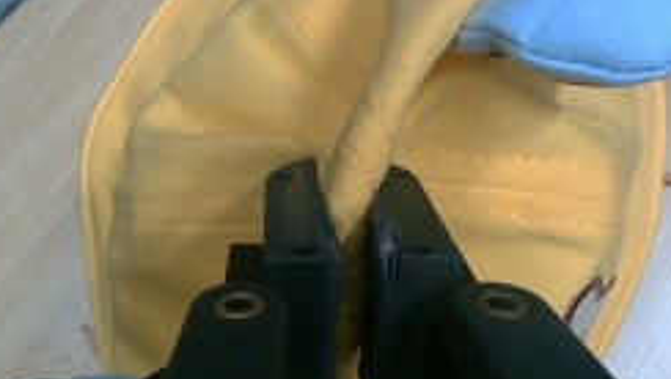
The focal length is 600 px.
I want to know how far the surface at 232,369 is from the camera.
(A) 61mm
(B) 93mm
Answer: A
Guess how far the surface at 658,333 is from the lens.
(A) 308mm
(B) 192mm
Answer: A
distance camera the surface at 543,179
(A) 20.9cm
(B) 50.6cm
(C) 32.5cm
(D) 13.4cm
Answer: D
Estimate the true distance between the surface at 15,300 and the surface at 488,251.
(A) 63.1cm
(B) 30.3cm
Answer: B
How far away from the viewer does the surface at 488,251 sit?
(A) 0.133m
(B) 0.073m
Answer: A
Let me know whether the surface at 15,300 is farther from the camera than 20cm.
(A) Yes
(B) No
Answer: A
